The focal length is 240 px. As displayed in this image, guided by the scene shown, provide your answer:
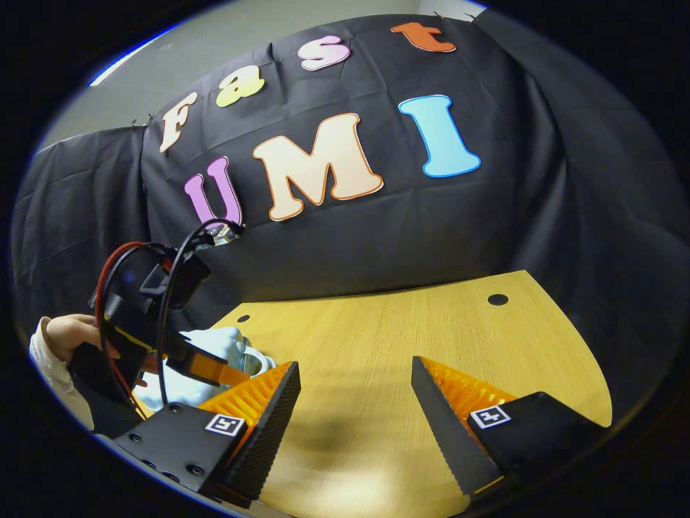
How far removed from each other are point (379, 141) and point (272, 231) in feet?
1.496

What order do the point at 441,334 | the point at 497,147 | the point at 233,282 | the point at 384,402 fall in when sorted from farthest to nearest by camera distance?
the point at 233,282 → the point at 497,147 → the point at 441,334 → the point at 384,402

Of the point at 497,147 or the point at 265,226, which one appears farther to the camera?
the point at 265,226

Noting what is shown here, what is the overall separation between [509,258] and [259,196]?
32.70 inches

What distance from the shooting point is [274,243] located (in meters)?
0.742

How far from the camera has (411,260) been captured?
2.183 ft

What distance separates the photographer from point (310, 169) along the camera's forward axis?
2.108 feet

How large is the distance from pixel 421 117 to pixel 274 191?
0.517m

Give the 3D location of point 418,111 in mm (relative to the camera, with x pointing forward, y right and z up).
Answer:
(532, 211, 497)

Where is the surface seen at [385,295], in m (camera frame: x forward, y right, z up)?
(0.700, 0.125, -0.126)

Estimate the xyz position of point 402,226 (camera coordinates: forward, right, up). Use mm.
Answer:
(636, 160, 105)

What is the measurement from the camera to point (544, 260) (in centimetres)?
57.1

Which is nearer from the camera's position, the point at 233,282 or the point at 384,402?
the point at 384,402

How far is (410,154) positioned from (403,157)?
0.023 m

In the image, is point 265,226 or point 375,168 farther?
point 265,226

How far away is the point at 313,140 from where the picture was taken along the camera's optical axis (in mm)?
620

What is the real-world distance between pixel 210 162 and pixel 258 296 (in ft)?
2.037

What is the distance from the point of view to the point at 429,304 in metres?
0.582

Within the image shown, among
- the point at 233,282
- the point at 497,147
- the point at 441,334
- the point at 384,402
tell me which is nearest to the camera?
the point at 384,402

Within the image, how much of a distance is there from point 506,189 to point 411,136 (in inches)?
12.99

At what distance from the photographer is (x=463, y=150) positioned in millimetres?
536

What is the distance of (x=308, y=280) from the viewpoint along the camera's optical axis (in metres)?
0.771

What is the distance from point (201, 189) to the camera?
28.81 inches
